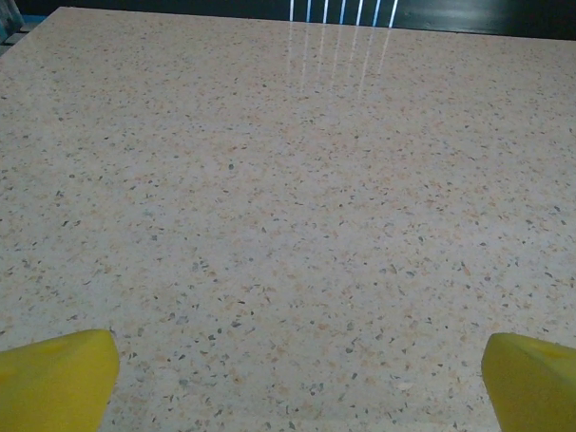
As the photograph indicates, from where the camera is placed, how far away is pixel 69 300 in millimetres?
178

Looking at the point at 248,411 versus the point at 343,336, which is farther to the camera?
the point at 343,336

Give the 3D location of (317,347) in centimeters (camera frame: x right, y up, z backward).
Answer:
(1.4, -6.0, -16.8)

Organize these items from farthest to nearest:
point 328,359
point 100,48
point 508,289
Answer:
point 100,48 > point 508,289 > point 328,359

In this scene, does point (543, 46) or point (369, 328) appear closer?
point (369, 328)

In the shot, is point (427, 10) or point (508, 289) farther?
point (427, 10)

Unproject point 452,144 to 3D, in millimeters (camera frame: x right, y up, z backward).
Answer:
(123, 53, -272)

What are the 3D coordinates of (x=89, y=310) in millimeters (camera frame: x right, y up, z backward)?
(-94, -45, -175)

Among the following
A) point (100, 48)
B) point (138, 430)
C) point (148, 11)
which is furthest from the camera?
point (148, 11)

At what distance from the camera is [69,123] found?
27.0 centimetres

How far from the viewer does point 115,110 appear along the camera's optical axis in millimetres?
283

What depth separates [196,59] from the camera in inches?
13.43

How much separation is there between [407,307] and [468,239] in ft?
0.206

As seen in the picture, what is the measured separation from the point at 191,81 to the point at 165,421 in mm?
261

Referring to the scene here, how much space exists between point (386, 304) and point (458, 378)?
44 mm

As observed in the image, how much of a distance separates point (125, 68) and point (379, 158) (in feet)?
0.771

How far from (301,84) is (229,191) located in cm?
14.1

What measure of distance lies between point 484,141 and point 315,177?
0.138 m

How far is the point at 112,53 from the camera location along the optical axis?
34.3 cm

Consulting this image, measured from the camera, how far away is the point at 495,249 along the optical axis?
209 millimetres

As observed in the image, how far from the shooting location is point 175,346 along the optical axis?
16.6 centimetres

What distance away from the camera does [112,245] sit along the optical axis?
200 millimetres

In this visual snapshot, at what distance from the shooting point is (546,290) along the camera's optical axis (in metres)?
0.192
